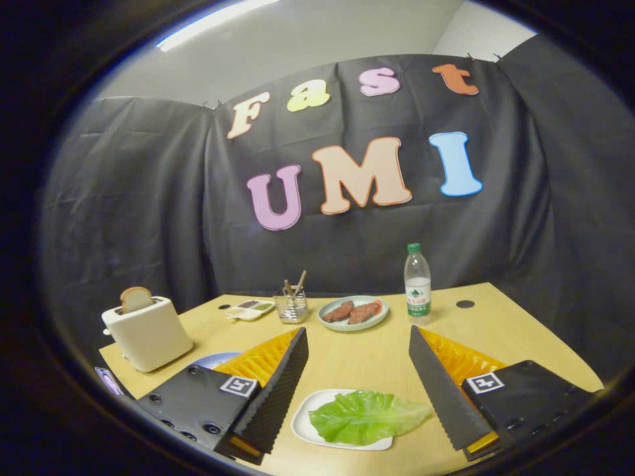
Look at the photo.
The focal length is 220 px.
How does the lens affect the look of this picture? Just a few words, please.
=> Fisheye distortion with dark, rounded edges
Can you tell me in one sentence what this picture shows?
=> A two-jawed gripper reaches over a wooden table set with a toaster, a lettuce leaf, a plate of meat and a bottle, in front of a dark curtain with colourful letters reading "Fast UMI".
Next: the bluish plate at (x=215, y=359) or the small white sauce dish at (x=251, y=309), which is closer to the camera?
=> The bluish plate is in front.
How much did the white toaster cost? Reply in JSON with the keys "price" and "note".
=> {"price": null, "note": "The photo can't show what the toaster cost."}
